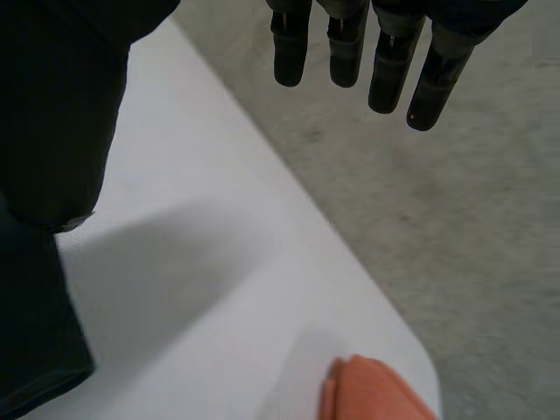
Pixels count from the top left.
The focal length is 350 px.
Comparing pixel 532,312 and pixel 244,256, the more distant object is pixel 532,312.
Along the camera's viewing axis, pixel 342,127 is 560 mm out.
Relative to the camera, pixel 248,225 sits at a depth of 392 mm.
